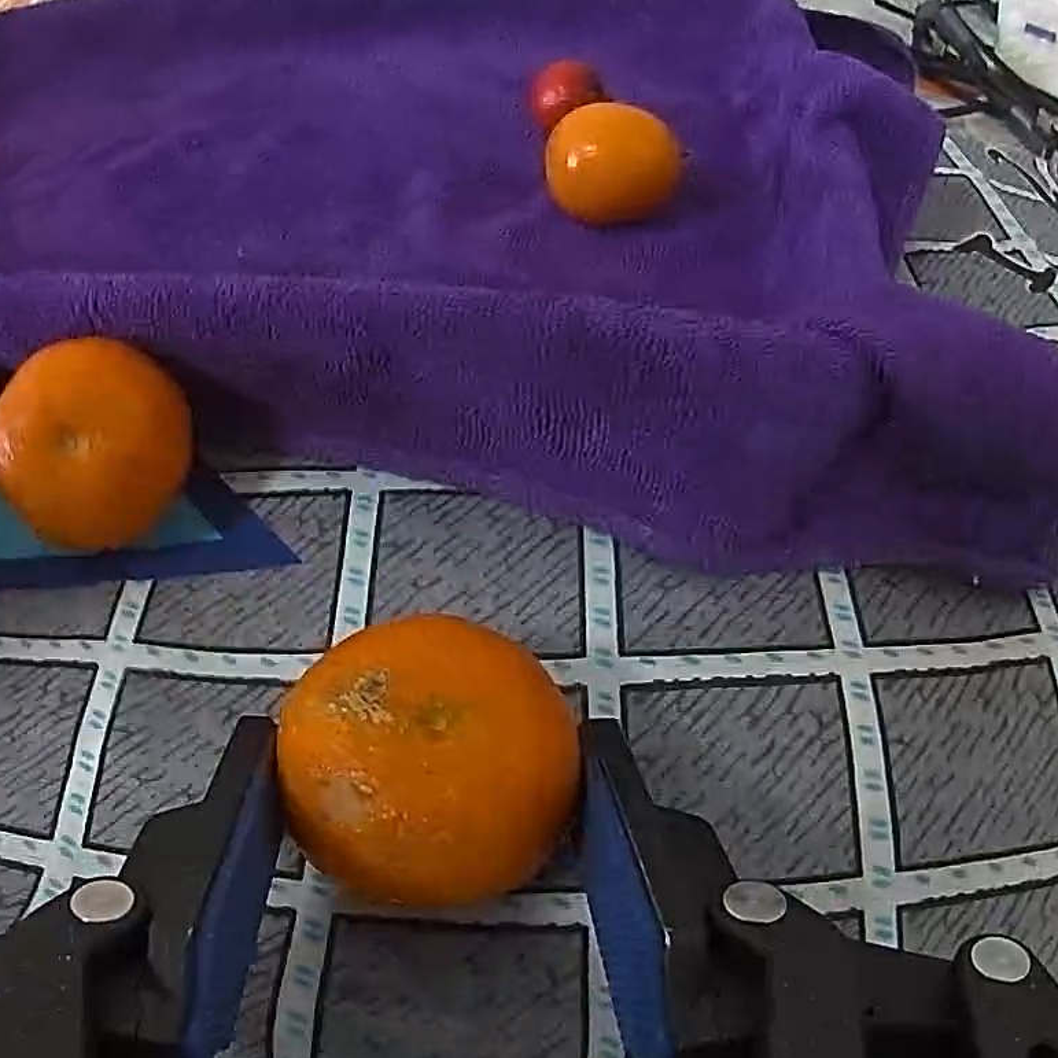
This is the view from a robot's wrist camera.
If I add a logo on one half, which half keeps it off the part of the towel @ (x=277, y=177), left or right?
A: left
B: right
=> B
If pixel size alone were used to judge real size, would that method overestimate or underestimate the small orange fruit @ (x=430, y=741) relative to the red fruit @ (x=567, y=84)?
A: overestimate
B: underestimate
=> A
